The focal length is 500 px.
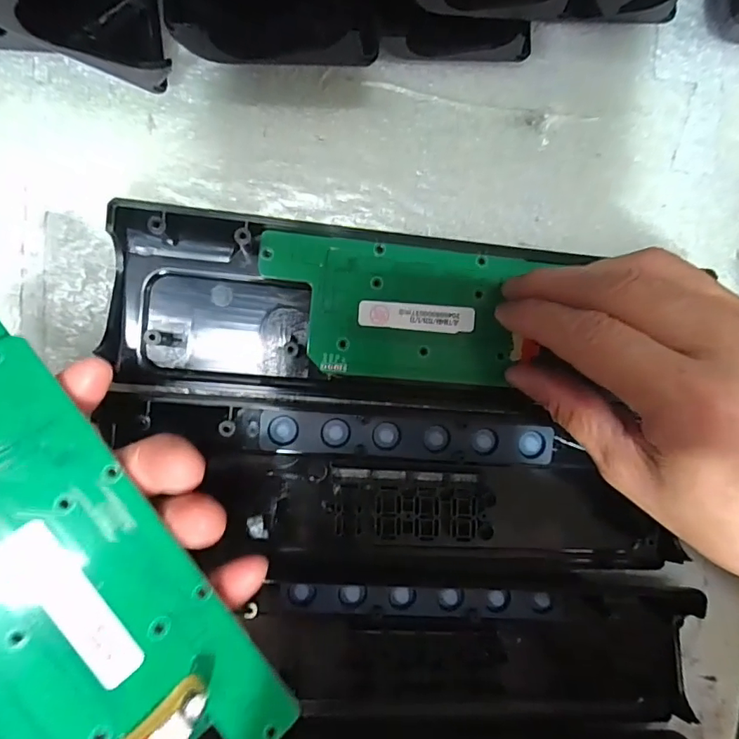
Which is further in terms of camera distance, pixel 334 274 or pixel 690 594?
pixel 690 594

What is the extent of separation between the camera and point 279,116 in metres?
0.208

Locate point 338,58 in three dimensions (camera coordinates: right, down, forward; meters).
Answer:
(-0.010, -0.106, 0.171)

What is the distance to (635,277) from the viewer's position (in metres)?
0.167

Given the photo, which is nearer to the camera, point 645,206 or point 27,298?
point 27,298

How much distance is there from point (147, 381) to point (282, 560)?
9.4 centimetres

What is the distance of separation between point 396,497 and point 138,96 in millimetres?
195

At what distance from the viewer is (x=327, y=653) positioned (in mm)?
218

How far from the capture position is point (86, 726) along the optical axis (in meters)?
0.132

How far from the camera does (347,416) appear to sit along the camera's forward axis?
21.4cm

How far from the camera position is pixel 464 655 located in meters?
0.224

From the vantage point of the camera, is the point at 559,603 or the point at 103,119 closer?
the point at 103,119

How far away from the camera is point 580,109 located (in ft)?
0.736

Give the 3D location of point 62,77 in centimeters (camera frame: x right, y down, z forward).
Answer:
(-12.1, -11.5, 19.8)

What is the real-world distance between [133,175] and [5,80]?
5.8 centimetres

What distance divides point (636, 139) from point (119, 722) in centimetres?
28.9

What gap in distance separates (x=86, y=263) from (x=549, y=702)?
27.6cm

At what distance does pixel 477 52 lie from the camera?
0.205m

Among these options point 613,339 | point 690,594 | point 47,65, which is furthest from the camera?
point 690,594

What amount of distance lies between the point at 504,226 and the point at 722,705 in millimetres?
260

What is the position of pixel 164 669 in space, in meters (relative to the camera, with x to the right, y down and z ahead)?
(-0.058, 0.084, 0.141)

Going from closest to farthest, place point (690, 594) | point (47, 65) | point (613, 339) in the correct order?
point (613, 339), point (47, 65), point (690, 594)

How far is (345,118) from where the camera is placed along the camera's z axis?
0.697 ft
